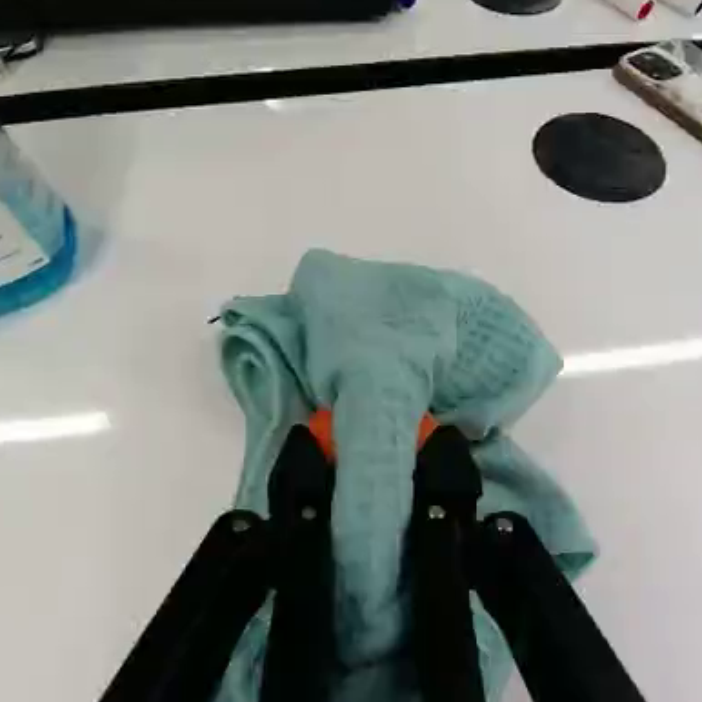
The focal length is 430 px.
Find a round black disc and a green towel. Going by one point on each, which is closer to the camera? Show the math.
Round black disc: pixel (593, 155), depth ≈ 30.0 cm
Green towel: pixel (382, 342), depth ≈ 14.2 cm
Depths: 14.2 < 30.0
Answer: green towel
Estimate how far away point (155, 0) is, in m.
0.34
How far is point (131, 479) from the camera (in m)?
0.19
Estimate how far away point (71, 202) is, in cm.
27.4
